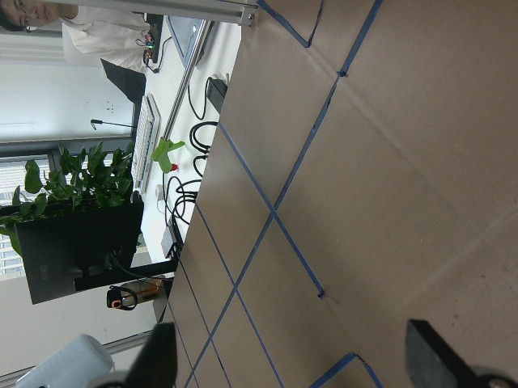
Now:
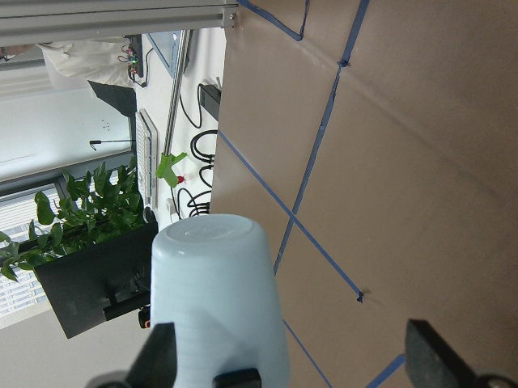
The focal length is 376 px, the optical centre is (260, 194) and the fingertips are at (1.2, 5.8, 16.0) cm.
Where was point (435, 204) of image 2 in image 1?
[401, 212]
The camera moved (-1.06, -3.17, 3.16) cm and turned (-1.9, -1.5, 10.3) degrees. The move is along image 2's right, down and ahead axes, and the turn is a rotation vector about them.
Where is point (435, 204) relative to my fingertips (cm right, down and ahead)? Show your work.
Match in image 1: (401, 212)
Lens distortion: small
Without the rotation = (401, 212) rotated by (1.9, 1.5, -10.3) degrees = (412, 173)
Shift in y = 173 − 204 = -31 px
Pixels from centre = 173 − 194 = -21 px
Depth = (focal length × move down − pixels from centre × move ahead) / shift = (376 × (-3.17) − (-21) × 3.16) / (-31) = (-1191.92 − (-66.36)) / (-31) = -1125.56 / (-31) = 36.3 cm
Right of the camera = (x − centre x) × depth / focal length = (435 − 260) × 36.3 / 376 = 16.9 cm
Down from the camera = (y − centre y) × depth / focal length = (204 − 194) × 36.3 / 376 = 1.0 cm
Offset = (right, down, depth) − fingertips = (16.9, 1.0, 36.3) − (1.2, 5.8, 16.0) = (15.7, -4.8, 20.3) cm
Would closing now pinch that exact spot? no
